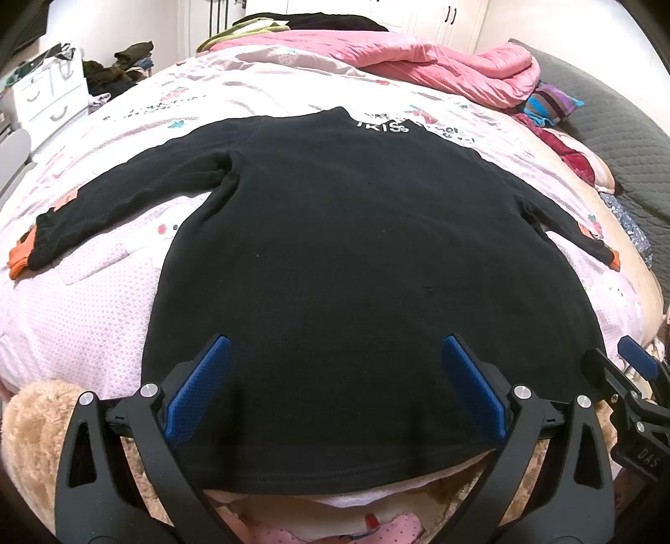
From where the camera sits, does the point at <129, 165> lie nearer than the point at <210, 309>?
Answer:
No.
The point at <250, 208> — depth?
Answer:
0.198m.
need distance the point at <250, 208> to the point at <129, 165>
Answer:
0.203m.
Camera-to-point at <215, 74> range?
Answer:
0.468m.
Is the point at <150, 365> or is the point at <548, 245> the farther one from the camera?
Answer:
The point at <548, 245>.
